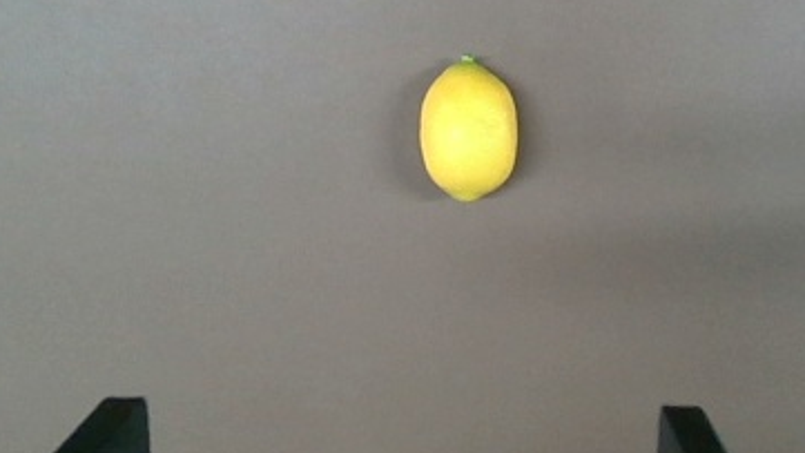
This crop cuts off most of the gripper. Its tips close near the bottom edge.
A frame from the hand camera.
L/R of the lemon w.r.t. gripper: right
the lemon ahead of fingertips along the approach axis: 38 centimetres
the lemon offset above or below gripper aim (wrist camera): up by 3 centimetres
